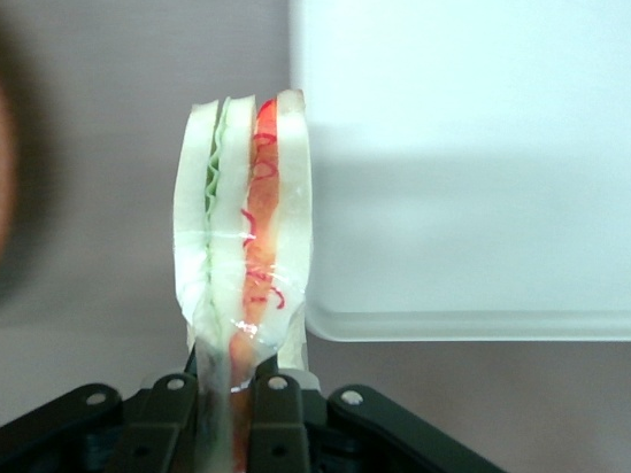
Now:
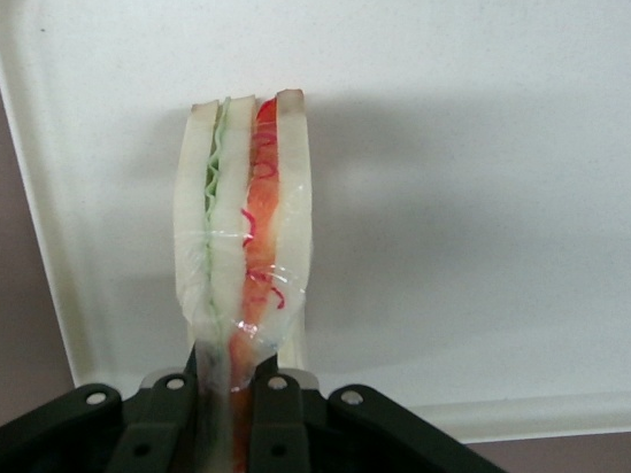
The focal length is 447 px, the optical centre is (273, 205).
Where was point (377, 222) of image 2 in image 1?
[545, 156]
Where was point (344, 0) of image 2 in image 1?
out of view
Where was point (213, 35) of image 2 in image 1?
[448, 10]
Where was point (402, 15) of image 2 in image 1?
[585, 2]
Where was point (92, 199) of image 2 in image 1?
[339, 125]
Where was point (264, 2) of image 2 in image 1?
out of view
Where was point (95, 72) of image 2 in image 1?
[361, 33]
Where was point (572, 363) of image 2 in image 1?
out of view
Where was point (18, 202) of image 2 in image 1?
hidden
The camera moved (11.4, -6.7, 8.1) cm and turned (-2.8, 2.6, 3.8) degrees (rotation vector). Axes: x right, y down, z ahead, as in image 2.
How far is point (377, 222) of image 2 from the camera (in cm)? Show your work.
In image 1: (545, 156)
Lens distortion: small
Without the rotation = (545, 156) rotated by (2.8, -2.6, -3.8) degrees = (515, 118)
Shift in x = 515 − 377 = 138 px
Pixels from centre = 515 − 273 = 242 px
Depth = (focal length × move right − pixels from centre × move ahead) / shift = (447 × 11.4 − 242 × 8.1) / 138 = (5095.8 − 1960.2) / 138 = 3135.6 / 138 = 22.7 cm
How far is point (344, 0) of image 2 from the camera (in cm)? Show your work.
In image 1: out of view, so can't triangulate
Depth ≈ 18.9 cm
